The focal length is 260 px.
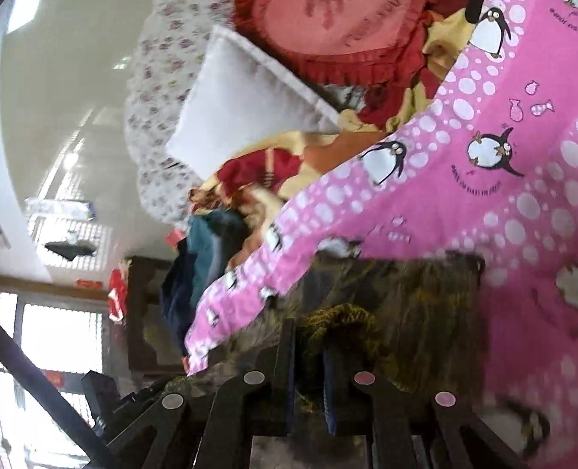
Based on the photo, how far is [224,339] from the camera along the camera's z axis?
19.06 inches

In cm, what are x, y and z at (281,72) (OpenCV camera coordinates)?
(-1.9, -32.1, 45.0)

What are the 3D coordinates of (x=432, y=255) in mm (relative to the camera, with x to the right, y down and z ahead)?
(127, 16, 210)

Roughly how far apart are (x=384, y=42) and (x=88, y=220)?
1757 millimetres

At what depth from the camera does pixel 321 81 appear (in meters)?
0.47

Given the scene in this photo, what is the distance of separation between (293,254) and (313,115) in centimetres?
29.4

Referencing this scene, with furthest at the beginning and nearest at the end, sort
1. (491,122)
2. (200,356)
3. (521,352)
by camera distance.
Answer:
(200,356) > (491,122) > (521,352)

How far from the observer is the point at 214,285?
536mm

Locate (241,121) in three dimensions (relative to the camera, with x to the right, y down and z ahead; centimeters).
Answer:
(-9.9, -23.1, 49.7)

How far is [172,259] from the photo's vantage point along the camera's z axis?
6.225 ft

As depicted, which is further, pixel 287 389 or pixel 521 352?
pixel 521 352

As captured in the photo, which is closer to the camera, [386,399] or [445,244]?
[386,399]

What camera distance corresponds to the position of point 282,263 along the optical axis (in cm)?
35.7

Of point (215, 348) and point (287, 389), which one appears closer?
point (287, 389)

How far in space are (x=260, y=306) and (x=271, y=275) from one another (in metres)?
0.07

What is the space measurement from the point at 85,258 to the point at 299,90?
2.07 meters

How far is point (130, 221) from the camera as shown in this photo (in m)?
1.45

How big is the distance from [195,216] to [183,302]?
0.24 meters

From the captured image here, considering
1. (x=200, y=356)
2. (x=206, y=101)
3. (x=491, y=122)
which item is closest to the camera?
(x=491, y=122)

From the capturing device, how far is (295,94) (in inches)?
18.26

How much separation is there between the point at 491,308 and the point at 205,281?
580 millimetres

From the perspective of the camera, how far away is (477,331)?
137 millimetres

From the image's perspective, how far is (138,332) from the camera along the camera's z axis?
4.935ft
